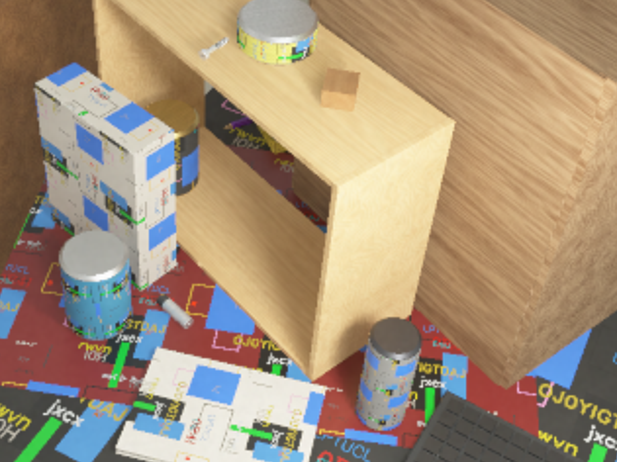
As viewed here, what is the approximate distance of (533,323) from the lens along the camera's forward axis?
1074mm

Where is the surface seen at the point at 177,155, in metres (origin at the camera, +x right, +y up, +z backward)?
(-0.163, 0.094, -1.249)

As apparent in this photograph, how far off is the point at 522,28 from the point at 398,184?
0.200m

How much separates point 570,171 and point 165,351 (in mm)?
492

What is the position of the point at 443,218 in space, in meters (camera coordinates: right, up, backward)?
(0.146, 0.014, -1.099)

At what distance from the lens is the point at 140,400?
1092 mm

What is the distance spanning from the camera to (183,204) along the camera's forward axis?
1.298 meters

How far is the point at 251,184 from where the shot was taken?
1333 millimetres

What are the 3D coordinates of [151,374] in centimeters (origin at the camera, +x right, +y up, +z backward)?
(-17.1, -15.6, -111.5)

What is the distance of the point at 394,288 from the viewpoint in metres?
1.138

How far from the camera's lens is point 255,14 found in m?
1.035

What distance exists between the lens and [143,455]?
3.439ft

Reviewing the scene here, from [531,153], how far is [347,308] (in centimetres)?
26.7

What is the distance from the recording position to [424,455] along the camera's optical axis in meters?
1.066

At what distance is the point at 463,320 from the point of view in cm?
115.2
